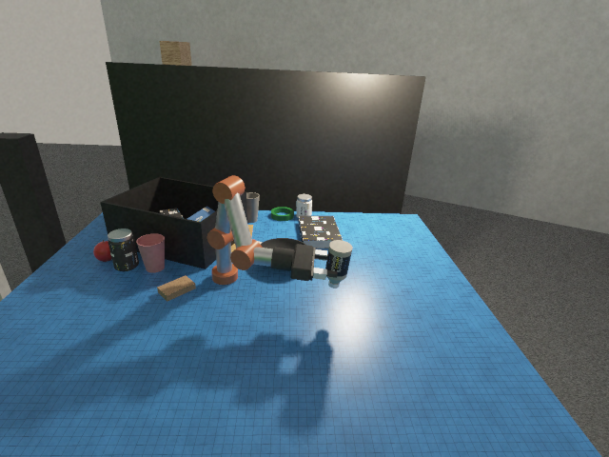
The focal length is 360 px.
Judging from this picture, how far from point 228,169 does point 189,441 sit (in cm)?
133.1

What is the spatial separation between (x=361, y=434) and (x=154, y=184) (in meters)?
1.19

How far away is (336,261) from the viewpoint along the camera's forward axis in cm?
91.8

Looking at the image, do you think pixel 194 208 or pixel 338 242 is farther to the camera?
pixel 194 208

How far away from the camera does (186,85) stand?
160.7 cm

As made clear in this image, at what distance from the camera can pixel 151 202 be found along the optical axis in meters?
1.44

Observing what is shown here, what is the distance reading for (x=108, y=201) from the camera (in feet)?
4.05

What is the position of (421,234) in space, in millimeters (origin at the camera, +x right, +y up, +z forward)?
(485, -26, 1478)

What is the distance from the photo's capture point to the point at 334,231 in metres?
1.39

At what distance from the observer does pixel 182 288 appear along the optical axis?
1.05 meters

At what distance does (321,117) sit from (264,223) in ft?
1.95

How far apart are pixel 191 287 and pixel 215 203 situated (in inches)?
17.48

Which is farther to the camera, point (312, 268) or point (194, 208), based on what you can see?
point (194, 208)

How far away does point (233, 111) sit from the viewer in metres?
1.67

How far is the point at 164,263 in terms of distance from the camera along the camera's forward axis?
1.17 m

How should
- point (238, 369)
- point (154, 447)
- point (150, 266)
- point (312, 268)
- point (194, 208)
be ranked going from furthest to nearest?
point (194, 208) → point (150, 266) → point (312, 268) → point (238, 369) → point (154, 447)

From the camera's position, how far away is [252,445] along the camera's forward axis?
2.189 feet

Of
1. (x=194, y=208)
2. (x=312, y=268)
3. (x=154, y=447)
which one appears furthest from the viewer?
(x=194, y=208)

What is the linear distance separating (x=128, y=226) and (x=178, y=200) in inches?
11.52

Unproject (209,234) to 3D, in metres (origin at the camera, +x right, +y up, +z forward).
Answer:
(-0.278, -0.018, 1.043)

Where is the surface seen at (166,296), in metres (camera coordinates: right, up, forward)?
(-0.397, -0.195, 1.019)

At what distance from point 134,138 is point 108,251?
76.1 centimetres
